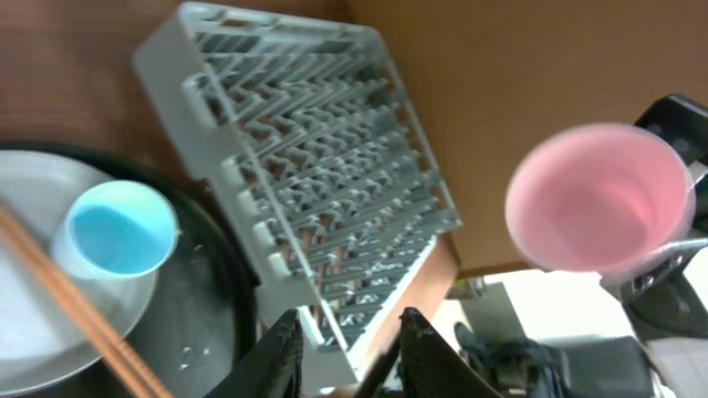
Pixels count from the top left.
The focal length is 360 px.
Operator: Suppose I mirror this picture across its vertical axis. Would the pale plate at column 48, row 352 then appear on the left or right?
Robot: right
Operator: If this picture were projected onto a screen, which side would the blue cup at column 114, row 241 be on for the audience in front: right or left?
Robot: left
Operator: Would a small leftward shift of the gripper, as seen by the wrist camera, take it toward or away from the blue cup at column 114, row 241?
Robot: toward
